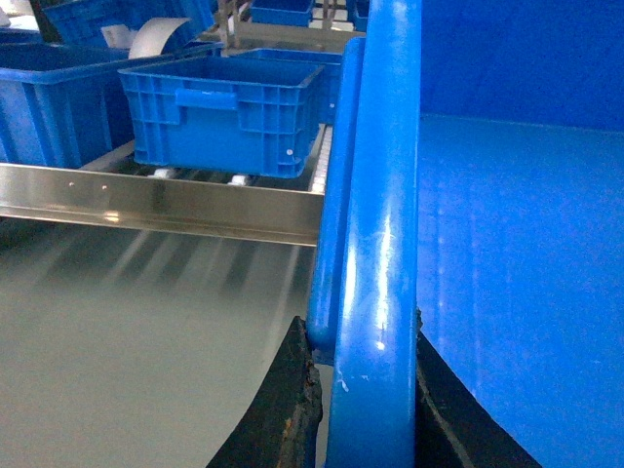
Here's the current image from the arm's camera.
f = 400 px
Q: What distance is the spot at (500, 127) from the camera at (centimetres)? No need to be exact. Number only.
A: 29
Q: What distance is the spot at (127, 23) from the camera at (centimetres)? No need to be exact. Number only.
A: 104
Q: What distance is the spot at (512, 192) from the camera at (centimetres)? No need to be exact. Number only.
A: 27
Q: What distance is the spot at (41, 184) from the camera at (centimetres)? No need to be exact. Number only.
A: 65
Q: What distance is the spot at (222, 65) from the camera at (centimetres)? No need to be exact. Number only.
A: 101
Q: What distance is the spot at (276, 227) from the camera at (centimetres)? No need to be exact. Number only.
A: 66
